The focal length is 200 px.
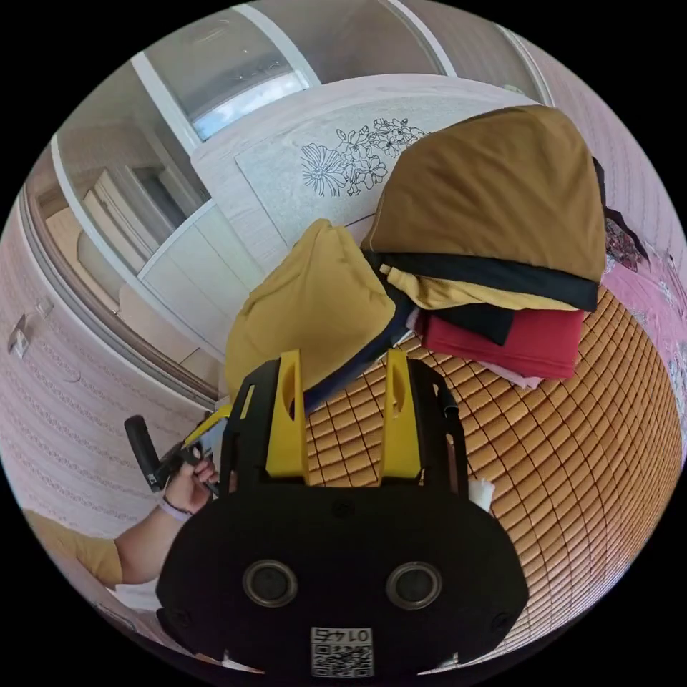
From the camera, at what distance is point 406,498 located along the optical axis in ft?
0.15

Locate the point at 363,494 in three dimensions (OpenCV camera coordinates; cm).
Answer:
(0.6, 4.1, 4.7)

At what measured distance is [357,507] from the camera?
4.4 cm

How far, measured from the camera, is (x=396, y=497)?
4.5 cm

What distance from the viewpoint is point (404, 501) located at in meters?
0.04

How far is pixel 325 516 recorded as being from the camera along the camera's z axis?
0.136 feet

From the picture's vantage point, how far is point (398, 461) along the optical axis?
0.06 m

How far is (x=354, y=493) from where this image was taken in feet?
0.15

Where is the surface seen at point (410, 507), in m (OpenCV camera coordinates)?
(0.019, 0.043, 0.042)

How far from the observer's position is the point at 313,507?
4.4 cm

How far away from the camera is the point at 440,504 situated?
0.137 feet

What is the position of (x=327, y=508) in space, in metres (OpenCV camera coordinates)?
(-0.004, 0.043, 0.043)
